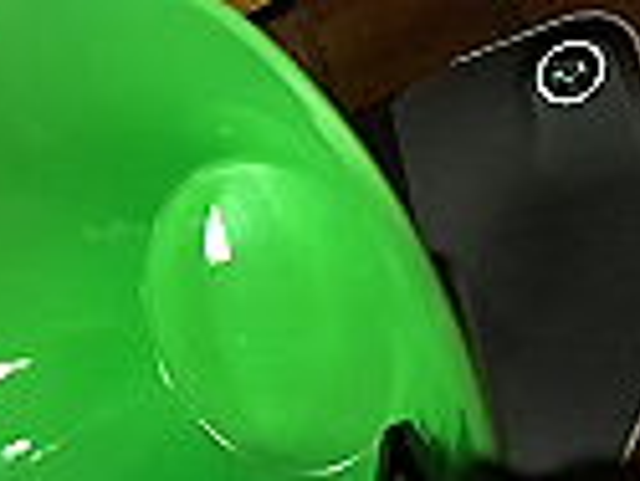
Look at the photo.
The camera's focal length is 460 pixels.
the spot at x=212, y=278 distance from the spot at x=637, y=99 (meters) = 0.382
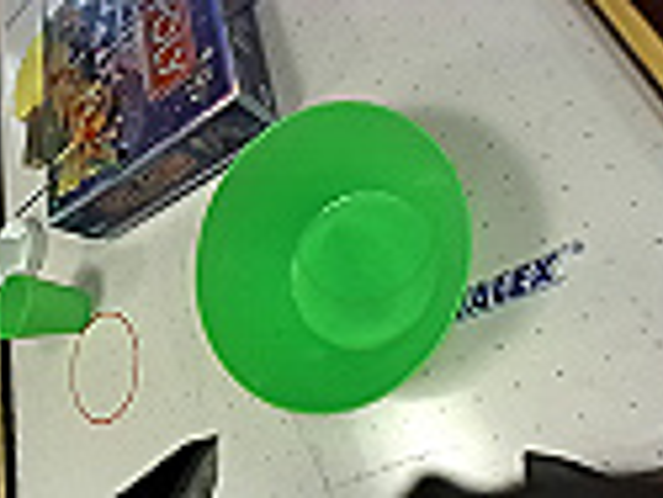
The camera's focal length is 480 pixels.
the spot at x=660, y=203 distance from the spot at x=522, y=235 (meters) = 0.071
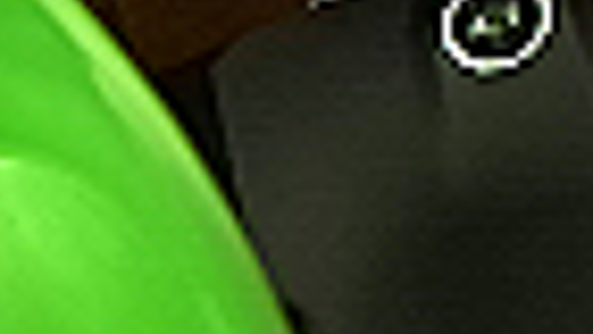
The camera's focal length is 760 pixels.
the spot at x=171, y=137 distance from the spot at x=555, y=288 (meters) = 0.382
